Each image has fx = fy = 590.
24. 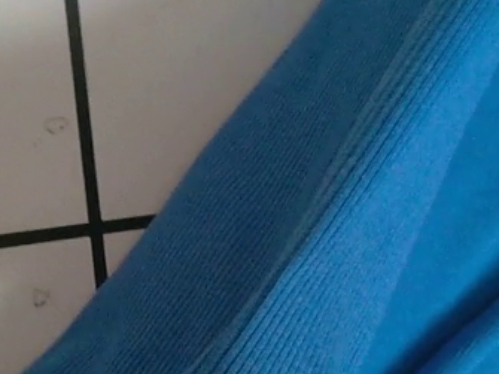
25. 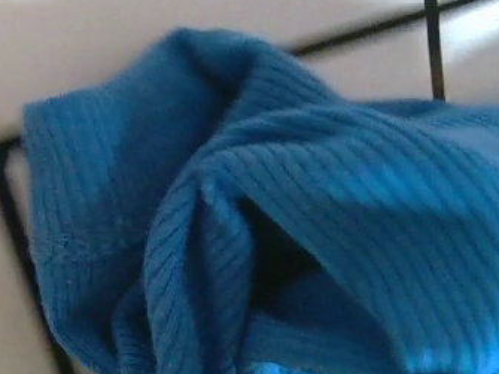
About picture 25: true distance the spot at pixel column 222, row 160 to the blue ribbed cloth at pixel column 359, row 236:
20 millimeters
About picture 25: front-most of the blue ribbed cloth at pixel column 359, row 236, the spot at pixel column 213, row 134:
The blue ribbed cloth at pixel column 359, row 236
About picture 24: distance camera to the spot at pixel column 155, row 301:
150 millimeters
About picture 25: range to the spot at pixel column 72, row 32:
94 millimeters
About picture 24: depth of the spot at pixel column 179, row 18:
176 millimeters
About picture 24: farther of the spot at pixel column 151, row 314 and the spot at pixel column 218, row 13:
The spot at pixel column 218, row 13
